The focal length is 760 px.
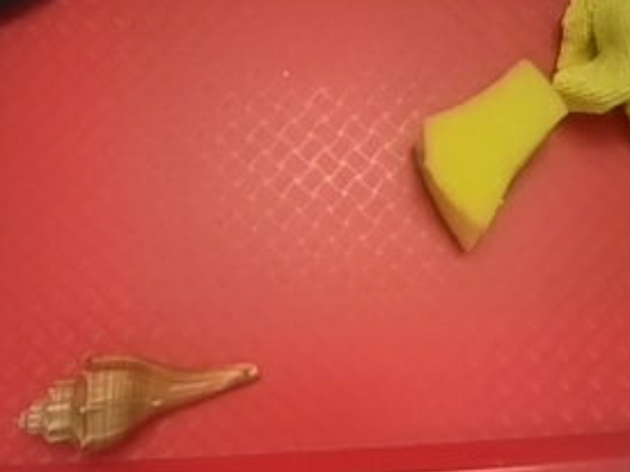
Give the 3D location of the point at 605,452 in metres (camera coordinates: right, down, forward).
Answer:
(0.106, 0.079, 0.266)

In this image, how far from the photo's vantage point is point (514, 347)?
0.919 ft

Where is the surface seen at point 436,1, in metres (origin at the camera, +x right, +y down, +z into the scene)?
(0.047, -0.093, 0.302)

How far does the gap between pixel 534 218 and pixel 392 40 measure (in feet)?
0.291

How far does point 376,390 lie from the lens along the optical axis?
0.279 m

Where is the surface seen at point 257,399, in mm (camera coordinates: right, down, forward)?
(-22, 60, 279)

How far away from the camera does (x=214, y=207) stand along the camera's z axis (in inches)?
11.42

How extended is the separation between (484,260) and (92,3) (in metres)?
0.182

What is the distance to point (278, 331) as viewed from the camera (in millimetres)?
283

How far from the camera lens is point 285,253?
287 millimetres

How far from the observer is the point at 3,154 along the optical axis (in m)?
0.295

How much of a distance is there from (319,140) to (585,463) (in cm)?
15.5

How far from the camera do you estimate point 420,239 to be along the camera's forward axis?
0.287 m

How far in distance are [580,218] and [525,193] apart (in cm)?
2.3

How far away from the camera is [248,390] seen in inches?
11.00

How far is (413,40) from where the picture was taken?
29.9 cm

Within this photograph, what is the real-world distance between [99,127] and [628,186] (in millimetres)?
205

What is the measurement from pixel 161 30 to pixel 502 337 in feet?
0.580
